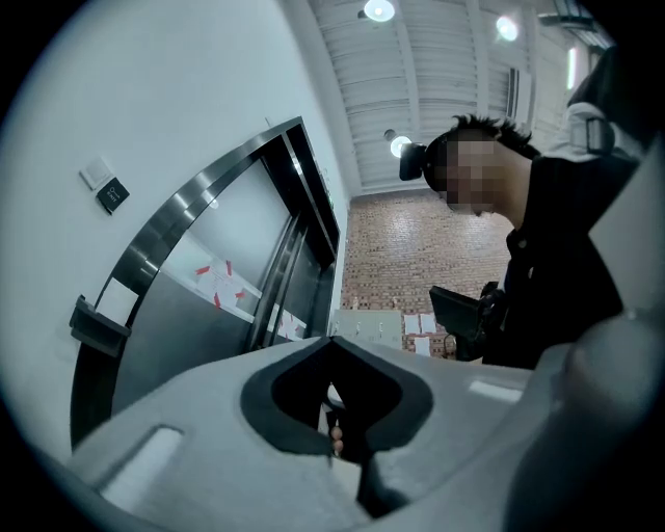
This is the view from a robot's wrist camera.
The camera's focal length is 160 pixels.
Q1. Between the spot at (x=361, y=323) and the spot at (x=371, y=277), which is further from where the shot was taken?
A1. spot at (x=371, y=277)

Q2. Does the spot at (x=249, y=230) appear deeper in the image than the spot at (x=294, y=256)?
A2. No

Q3. What's the z-distance of the spot at (x=207, y=277) from the camera (centimetres)? Just the number.
A3. 74

